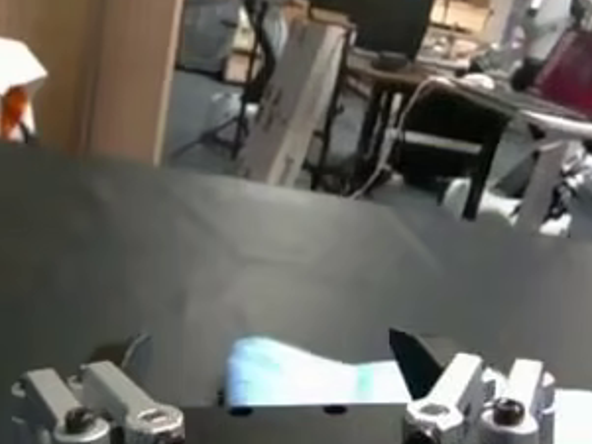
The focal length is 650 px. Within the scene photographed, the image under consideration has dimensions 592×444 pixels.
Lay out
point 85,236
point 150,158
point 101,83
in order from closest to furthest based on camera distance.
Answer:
point 85,236, point 150,158, point 101,83

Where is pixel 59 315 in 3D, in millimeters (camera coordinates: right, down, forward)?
(-124, 49, 333)

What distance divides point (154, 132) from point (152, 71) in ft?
0.474

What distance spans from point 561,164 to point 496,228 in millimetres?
1274

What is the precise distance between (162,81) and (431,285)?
1.114 metres

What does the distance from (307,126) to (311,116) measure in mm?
43

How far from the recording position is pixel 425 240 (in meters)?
0.562

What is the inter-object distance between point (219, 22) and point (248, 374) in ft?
18.542

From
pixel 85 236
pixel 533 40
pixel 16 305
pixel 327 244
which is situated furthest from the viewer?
pixel 533 40

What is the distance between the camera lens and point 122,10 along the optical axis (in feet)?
5.396

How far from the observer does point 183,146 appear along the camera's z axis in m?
3.663

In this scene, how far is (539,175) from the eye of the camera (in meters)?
1.825

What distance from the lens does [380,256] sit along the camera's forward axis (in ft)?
1.662

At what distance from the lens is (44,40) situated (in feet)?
5.718

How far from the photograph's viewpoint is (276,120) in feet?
9.209

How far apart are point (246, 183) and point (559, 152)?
1406 mm

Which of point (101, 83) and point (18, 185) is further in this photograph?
point (101, 83)

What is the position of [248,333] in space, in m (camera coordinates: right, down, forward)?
(-0.027, 0.061, 0.362)

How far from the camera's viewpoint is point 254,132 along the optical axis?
313.0 cm

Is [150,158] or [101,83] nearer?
[150,158]

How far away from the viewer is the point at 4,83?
0.950 m

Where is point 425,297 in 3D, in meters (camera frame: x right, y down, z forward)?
(0.089, 0.052, 0.457)
